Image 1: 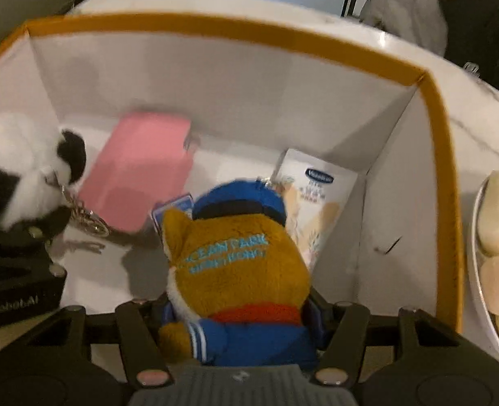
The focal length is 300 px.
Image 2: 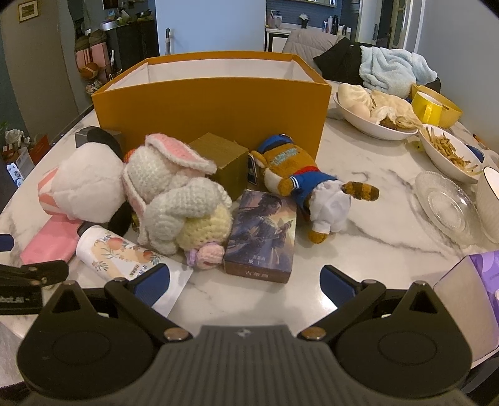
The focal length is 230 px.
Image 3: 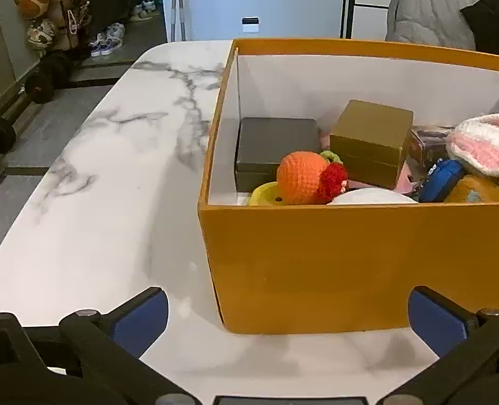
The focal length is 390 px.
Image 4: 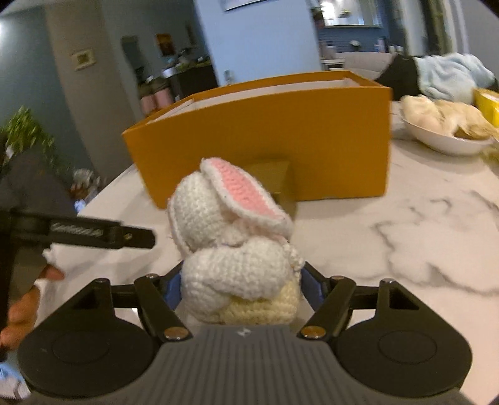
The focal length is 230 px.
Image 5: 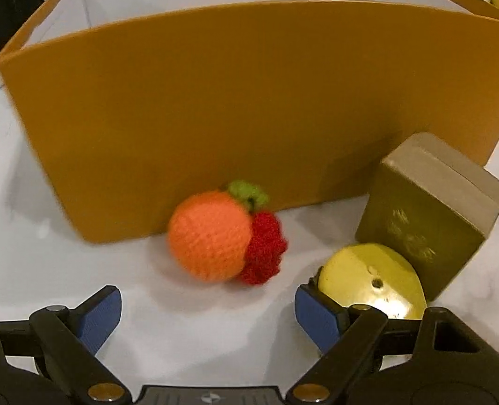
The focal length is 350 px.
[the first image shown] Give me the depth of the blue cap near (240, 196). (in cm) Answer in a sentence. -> The z-distance from the camera to the blue cap near (240, 196) is 12.9 centimeters.
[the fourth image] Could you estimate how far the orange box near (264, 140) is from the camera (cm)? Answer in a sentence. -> Looking through the camera, the orange box near (264, 140) is about 21.5 centimeters away.
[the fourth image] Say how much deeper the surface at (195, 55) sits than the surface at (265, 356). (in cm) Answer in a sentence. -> Taking the surface at (265, 356) as the reference, the surface at (195, 55) is farther away by 326.8 centimeters.
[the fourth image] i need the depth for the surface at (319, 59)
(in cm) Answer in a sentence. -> The range from the camera to the surface at (319, 59) is 152.8 centimeters.
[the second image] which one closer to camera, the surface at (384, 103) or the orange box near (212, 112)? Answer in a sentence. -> Comparing how far the surface at (384, 103) and the orange box near (212, 112) are from the camera, the nearer is the orange box near (212, 112).
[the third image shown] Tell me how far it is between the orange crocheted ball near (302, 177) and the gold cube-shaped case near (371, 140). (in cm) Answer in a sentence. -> The straight-line distance between the orange crocheted ball near (302, 177) and the gold cube-shaped case near (371, 140) is 6.4 centimeters.
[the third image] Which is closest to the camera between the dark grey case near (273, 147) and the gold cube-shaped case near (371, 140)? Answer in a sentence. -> Out of the dark grey case near (273, 147) and the gold cube-shaped case near (371, 140), closest to the camera is the gold cube-shaped case.
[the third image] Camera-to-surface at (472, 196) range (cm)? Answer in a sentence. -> The estimated depth of the surface at (472, 196) from the camera is 24.8 centimeters.
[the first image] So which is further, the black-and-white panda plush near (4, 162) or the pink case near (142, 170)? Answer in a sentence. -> As for the black-and-white panda plush near (4, 162) and the pink case near (142, 170), the farther away is the pink case.
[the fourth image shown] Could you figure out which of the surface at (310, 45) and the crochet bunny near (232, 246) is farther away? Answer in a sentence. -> Of the surface at (310, 45) and the crochet bunny near (232, 246), the more remote from the camera is the surface at (310, 45).
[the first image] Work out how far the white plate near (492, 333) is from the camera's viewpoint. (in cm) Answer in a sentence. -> The image puts the white plate near (492, 333) at a depth of 14.6 centimeters.
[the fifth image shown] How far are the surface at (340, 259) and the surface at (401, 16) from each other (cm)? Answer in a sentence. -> The distance from the surface at (340, 259) to the surface at (401, 16) is 10.8 centimeters.
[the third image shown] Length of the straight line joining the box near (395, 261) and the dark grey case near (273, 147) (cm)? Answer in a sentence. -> The dark grey case near (273, 147) lies at a distance from the box near (395, 261) of about 17.7 centimeters.
